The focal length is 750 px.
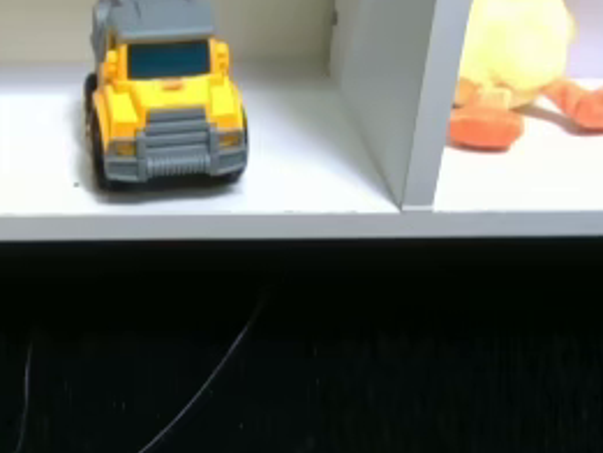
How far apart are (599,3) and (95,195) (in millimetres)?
311

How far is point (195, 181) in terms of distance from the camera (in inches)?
12.38

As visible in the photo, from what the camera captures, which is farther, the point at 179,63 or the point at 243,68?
the point at 243,68

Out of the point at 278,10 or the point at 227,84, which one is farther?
the point at 278,10

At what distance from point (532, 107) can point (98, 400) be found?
0.831 feet

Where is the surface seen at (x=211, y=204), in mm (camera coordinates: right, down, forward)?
(-37, -9, 304)

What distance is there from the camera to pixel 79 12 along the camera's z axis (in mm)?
434

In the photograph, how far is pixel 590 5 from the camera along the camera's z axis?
461 millimetres

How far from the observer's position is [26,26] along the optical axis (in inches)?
17.02

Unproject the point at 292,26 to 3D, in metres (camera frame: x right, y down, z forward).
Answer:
(-0.008, -0.117, 0.459)

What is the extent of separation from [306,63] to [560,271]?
0.188 meters

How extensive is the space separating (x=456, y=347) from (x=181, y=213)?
0.541ft

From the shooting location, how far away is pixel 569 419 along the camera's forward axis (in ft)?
1.138

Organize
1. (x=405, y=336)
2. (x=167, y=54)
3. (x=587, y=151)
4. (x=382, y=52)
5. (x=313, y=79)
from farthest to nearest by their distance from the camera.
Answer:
(x=313, y=79) > (x=405, y=336) > (x=587, y=151) > (x=382, y=52) > (x=167, y=54)

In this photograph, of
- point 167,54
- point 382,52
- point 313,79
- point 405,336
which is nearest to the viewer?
point 167,54

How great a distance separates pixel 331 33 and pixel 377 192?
6.13 inches

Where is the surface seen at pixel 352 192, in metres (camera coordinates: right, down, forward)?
(0.019, -0.013, 0.317)

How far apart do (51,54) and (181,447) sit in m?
0.260

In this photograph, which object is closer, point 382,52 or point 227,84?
point 227,84

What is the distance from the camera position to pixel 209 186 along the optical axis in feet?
1.034

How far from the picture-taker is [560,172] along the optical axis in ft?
1.113

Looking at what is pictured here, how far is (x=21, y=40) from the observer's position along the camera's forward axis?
43.6 cm

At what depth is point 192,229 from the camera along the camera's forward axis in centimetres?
30.0
